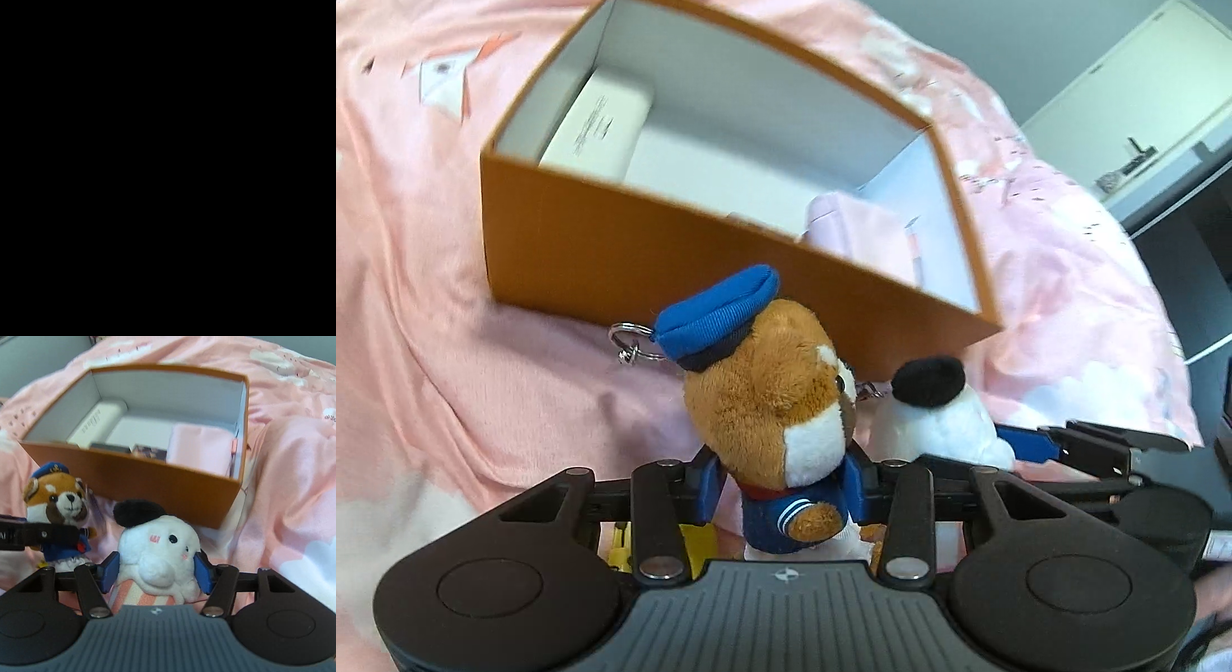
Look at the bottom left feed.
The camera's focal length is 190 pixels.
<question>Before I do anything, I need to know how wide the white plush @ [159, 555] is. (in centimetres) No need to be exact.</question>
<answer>About 5 cm.</answer>
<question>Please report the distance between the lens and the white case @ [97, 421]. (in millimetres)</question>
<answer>About 340 mm.</answer>
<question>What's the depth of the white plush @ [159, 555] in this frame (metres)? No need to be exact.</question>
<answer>About 0.12 m.</answer>
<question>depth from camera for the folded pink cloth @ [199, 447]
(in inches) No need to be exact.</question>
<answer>About 10 in.</answer>
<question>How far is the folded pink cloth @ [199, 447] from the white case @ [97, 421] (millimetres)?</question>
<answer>About 219 mm.</answer>
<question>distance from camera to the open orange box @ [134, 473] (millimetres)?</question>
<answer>About 199 mm.</answer>
